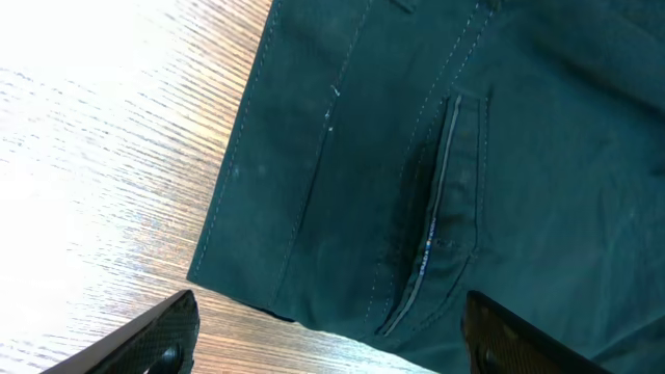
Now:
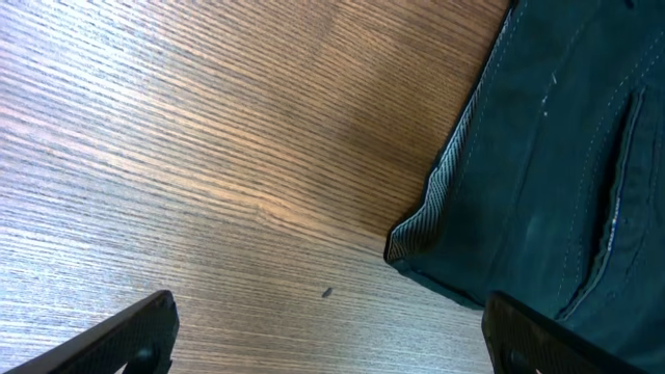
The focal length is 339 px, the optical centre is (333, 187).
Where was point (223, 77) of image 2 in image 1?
[250, 36]
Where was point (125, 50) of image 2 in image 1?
out of view
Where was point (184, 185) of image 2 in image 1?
[201, 133]
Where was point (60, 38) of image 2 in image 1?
out of view
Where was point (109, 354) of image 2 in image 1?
on the gripper
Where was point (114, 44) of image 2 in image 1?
out of view
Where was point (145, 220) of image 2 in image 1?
[161, 162]
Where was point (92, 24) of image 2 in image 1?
out of view
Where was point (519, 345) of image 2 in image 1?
on the gripper
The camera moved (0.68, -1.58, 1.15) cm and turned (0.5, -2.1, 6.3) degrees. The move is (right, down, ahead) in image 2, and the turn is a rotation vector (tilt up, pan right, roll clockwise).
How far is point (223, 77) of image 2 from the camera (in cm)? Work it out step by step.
In image 1: (250, 36)
Lens distortion: small
Without the rotation = (250, 36) rotated by (-0.5, 2.1, -6.3) degrees = (248, 50)
Disparity in y = 50 − 77 = -27 px
Pixels from centre = 50 − 187 = -137 px
Depth = (focal length × move down − pixels from centre × move ahead) ÷ disparity = (339 × (-1.58) − (-137) × 1.15) ÷ (-27) = (-535.62 − (-157.55)) ÷ (-27) = -378.07 ÷ (-27) = 14.0 cm
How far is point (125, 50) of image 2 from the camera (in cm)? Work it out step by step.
In image 1: out of view, so can't triangulate
Depth ≈ 12.6 cm
